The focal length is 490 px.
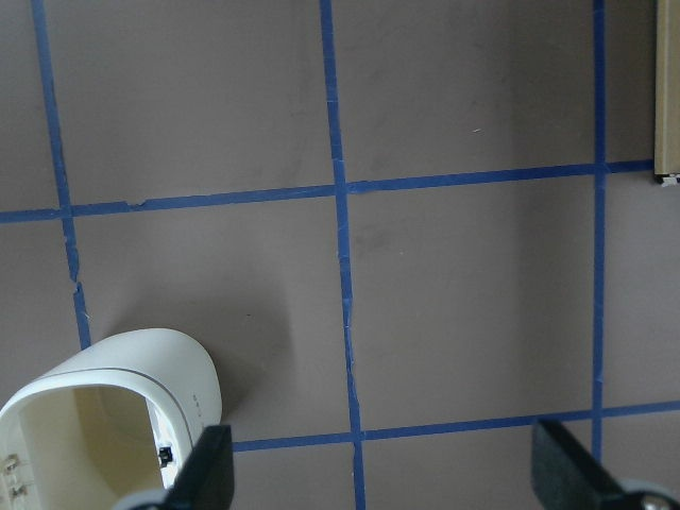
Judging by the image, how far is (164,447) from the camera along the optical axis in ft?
1.076

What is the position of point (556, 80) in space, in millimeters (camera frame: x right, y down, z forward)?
(184, -150, 430)

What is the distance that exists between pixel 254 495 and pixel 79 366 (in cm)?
23.3

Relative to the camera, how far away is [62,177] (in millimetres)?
423

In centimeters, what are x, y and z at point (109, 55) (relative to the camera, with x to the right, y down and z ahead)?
(-19.8, -16.5, 41.1)

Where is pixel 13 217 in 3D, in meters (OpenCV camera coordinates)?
(-0.291, -0.030, 0.427)

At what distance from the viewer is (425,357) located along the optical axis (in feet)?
1.525

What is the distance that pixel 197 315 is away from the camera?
1.474ft

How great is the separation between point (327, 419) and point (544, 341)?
0.219 m

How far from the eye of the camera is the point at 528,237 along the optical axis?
451mm

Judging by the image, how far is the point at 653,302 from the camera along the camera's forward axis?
46.5 centimetres

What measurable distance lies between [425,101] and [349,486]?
370 millimetres

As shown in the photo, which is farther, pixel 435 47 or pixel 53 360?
pixel 53 360

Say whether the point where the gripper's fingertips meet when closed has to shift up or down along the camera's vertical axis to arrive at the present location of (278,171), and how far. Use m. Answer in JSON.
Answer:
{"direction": "up", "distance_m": 0.131}

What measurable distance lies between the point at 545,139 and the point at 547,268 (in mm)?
117

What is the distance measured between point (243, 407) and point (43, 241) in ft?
0.765

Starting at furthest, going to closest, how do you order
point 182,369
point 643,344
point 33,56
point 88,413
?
1. point 643,344
2. point 88,413
3. point 33,56
4. point 182,369

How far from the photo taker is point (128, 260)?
0.439 m

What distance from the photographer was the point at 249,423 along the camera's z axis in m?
0.466

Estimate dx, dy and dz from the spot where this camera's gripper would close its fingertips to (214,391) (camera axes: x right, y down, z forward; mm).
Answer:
(-124, 60, 261)

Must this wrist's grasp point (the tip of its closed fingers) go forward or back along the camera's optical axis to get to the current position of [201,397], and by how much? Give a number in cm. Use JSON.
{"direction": "forward", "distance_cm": 22.5}

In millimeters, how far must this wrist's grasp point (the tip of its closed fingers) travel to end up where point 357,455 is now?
345

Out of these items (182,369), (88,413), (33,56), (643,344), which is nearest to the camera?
(182,369)

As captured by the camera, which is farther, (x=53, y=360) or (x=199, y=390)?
(x=53, y=360)

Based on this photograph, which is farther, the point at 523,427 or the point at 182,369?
the point at 523,427

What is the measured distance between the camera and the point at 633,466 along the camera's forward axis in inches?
19.33

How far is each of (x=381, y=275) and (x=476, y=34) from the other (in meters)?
0.225
